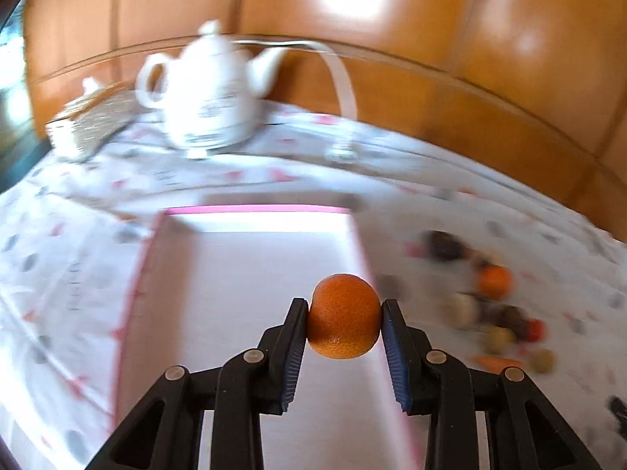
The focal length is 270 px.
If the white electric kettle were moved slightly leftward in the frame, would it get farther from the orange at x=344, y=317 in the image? yes
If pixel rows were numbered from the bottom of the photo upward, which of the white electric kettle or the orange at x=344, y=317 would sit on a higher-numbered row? the white electric kettle
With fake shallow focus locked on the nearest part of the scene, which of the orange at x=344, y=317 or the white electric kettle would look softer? the white electric kettle
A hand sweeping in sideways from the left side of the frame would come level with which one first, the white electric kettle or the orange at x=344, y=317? the white electric kettle
